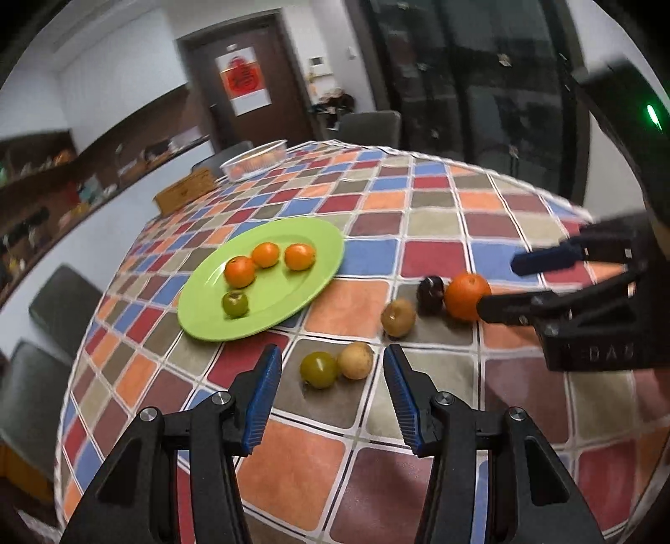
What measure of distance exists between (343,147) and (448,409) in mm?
870

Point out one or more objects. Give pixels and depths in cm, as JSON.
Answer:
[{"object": "big orange", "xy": [466, 290], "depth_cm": 17.1}, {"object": "green tomato", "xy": [319, 368], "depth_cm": 16.7}, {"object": "dark plum", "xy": [431, 289], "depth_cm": 19.3}, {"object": "green plate", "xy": [318, 239], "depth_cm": 31.2}]

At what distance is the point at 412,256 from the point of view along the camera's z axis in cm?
26.4

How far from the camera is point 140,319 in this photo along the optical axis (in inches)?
12.71

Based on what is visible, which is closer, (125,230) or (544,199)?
(544,199)

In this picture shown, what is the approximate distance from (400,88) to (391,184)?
5.442ft

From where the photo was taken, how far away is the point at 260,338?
231 millimetres

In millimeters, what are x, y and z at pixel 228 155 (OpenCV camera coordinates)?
(-537, -667, 1140)

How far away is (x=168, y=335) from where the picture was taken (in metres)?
0.27

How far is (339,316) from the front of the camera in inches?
8.97

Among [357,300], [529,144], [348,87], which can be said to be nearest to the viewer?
[357,300]

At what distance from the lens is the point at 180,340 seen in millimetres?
260

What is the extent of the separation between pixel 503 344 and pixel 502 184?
324mm

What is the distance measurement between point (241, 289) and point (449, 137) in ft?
5.50

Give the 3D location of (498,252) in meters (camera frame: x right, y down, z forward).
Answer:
(0.177, -0.034, 0.232)

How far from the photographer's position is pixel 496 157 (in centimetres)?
107.3

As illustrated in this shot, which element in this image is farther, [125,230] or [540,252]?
[125,230]

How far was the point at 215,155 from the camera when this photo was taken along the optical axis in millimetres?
1131
